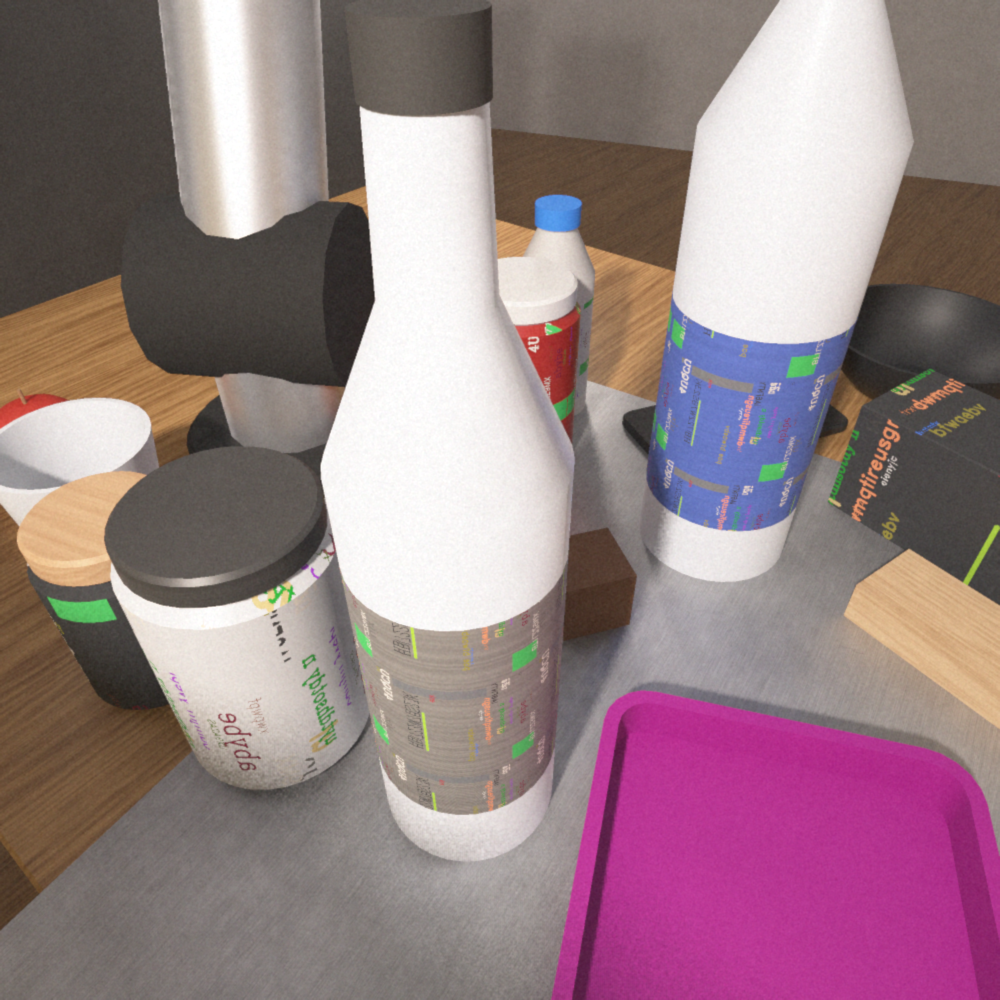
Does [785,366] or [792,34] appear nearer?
[792,34]

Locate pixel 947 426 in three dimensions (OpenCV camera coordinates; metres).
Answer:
(0.252, -0.041, 0.428)

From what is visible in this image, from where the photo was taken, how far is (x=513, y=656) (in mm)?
241

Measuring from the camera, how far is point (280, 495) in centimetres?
29.4

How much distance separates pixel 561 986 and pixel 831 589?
27.0 centimetres

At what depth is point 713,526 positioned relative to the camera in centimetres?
41.8

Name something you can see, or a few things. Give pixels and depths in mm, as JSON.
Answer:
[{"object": "block", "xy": [597, 585], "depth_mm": 390}, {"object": "bottle", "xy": [447, 455], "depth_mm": 194}]

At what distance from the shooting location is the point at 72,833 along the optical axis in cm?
33.3

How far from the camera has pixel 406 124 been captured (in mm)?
157

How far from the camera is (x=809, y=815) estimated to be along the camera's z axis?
0.33m

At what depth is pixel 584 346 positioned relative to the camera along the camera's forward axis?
0.54 meters

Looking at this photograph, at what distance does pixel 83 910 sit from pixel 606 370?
1.608 ft

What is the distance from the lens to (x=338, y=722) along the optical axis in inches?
13.32

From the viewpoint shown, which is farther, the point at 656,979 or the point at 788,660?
the point at 788,660

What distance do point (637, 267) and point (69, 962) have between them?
70.9 centimetres

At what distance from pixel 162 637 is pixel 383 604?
104mm

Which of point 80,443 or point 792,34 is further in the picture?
point 80,443

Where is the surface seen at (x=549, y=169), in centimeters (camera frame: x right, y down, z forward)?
(21.6, -144.0, 331.8)
